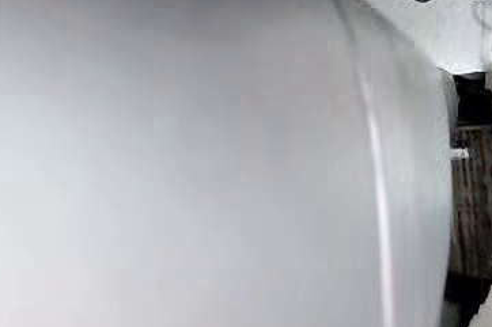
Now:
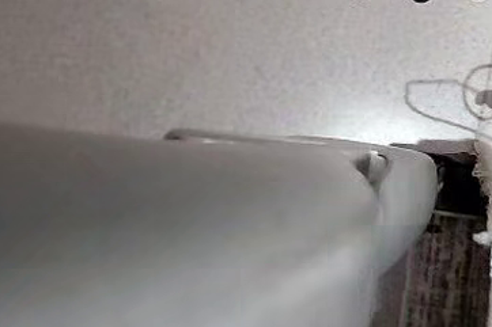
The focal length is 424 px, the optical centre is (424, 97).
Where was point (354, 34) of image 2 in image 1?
out of view
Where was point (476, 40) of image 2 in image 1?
out of view
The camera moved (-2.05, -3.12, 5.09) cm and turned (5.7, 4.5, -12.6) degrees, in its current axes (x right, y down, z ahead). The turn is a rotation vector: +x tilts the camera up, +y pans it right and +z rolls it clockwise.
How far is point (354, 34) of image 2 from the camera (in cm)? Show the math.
In image 1: out of view, so can't triangulate
Depth ≈ 54.5 cm
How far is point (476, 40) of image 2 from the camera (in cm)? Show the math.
In image 1: out of view, so can't triangulate
Depth ≈ 52.3 cm
